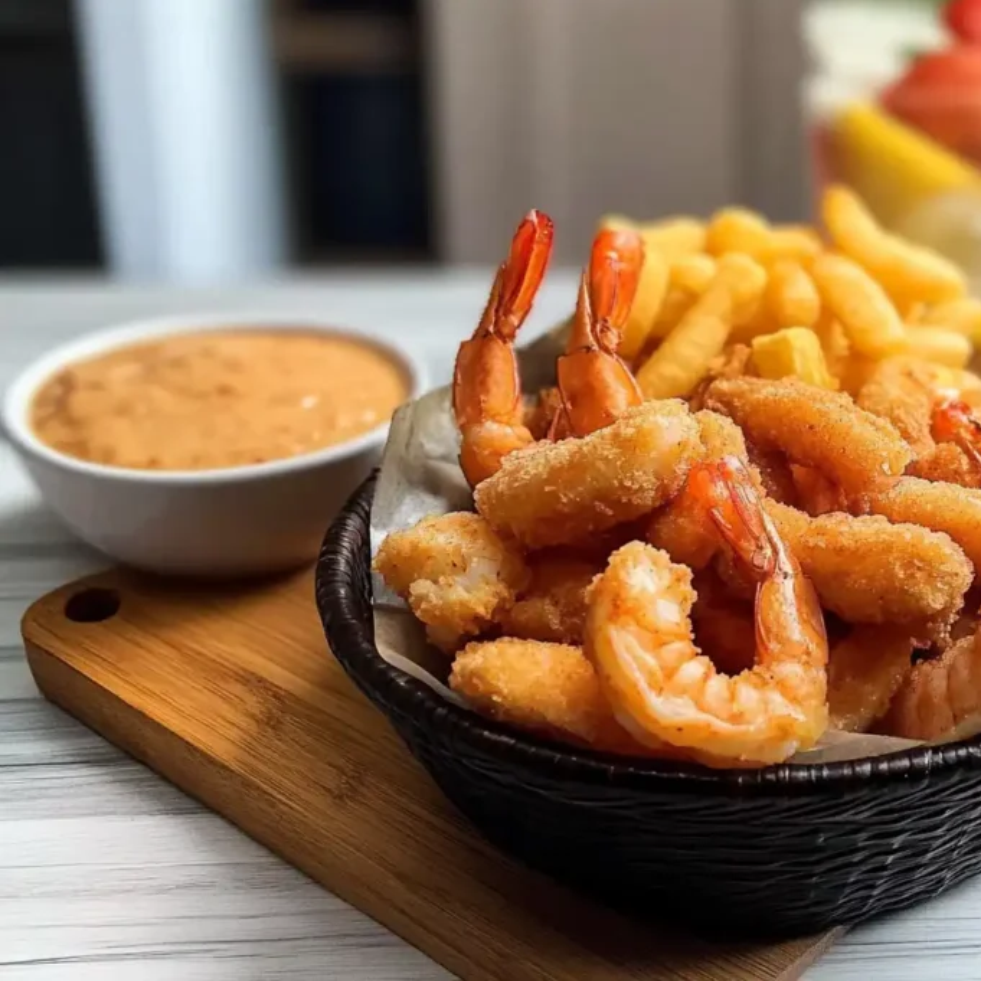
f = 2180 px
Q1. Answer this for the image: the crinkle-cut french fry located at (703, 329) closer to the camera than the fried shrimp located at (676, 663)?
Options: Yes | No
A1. No

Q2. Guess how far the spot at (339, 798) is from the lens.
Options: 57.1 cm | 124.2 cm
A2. 57.1 cm

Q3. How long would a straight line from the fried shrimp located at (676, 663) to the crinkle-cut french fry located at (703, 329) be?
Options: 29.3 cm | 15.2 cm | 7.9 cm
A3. 15.2 cm

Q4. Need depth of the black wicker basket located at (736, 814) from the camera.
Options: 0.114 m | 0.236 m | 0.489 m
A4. 0.489 m

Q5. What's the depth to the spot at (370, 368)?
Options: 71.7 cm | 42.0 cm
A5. 71.7 cm

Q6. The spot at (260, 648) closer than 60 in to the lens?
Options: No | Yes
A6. Yes

